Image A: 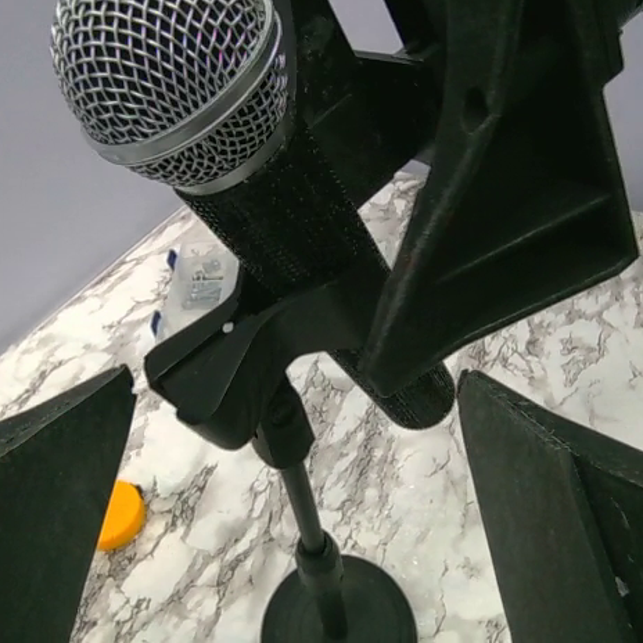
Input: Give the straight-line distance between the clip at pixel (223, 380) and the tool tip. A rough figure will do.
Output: Estimated at 24 millimetres.
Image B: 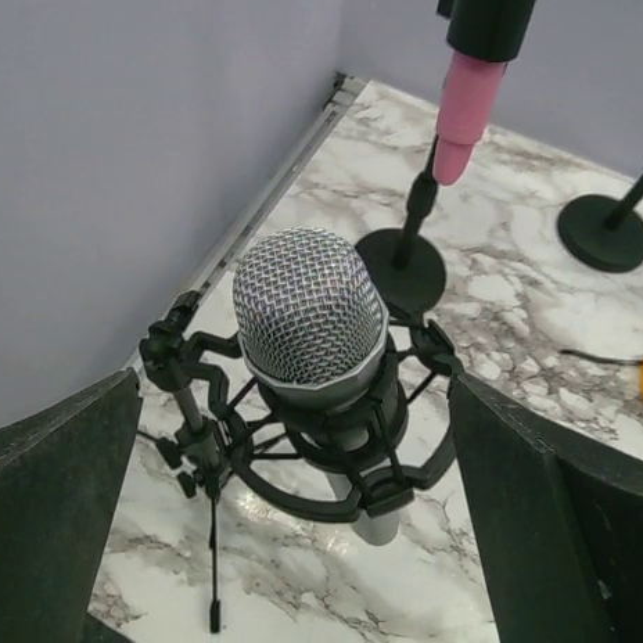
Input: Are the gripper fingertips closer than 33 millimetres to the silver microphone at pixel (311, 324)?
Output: Yes.
